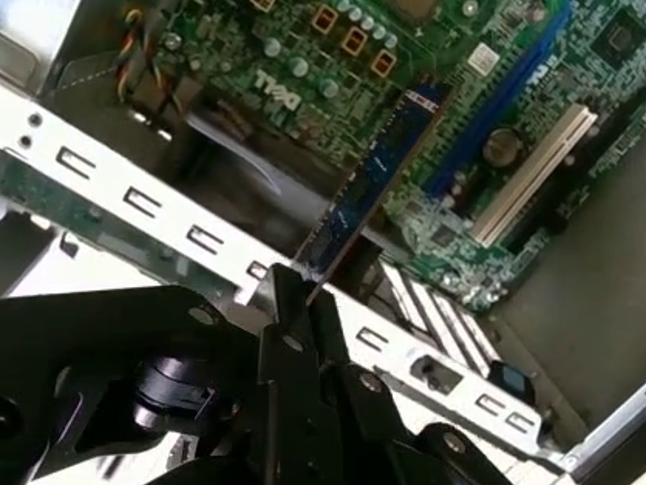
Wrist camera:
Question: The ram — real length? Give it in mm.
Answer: 53

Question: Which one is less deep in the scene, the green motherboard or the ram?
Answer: ram

